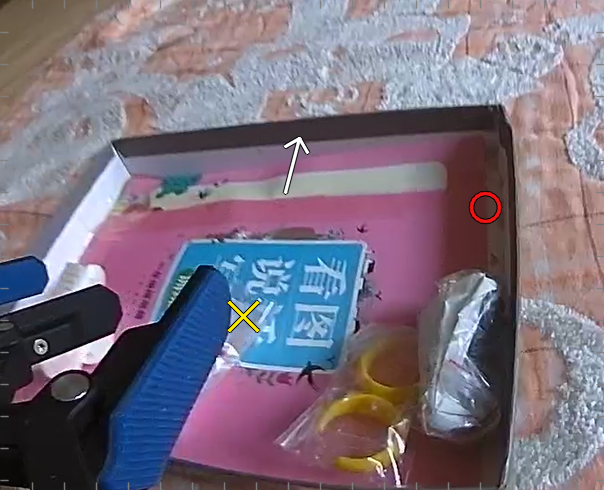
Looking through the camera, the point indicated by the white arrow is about 36.3 centimeters away.
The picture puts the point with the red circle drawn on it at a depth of 29.7 centimeters.
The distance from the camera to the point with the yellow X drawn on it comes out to 29.3 centimeters.
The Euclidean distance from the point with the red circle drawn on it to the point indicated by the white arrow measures 13.5 centimeters.
